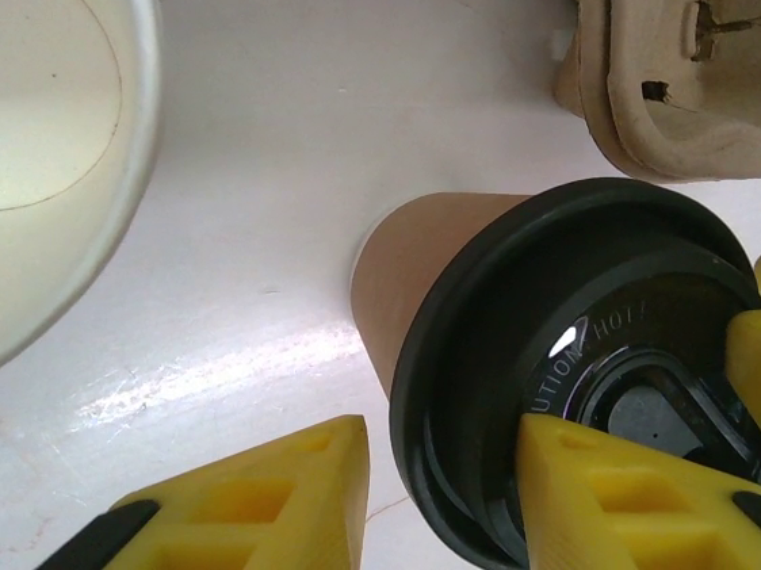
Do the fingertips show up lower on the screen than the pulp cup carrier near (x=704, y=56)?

Yes

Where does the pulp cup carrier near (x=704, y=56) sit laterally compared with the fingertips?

Right by 0.101 m

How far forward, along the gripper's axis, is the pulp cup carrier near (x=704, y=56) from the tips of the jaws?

0.146 m

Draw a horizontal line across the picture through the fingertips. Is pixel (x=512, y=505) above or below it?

Below

